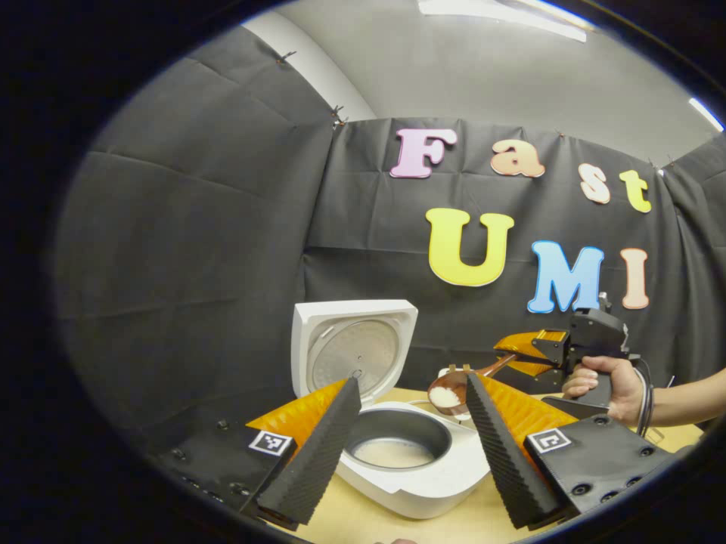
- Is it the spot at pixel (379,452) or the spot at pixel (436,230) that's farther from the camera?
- the spot at pixel (436,230)
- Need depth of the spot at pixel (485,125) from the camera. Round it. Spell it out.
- eighty-eight centimetres
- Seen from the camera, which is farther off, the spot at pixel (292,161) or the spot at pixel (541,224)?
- the spot at pixel (292,161)
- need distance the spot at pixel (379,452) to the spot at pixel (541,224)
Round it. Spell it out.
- one hundred four centimetres
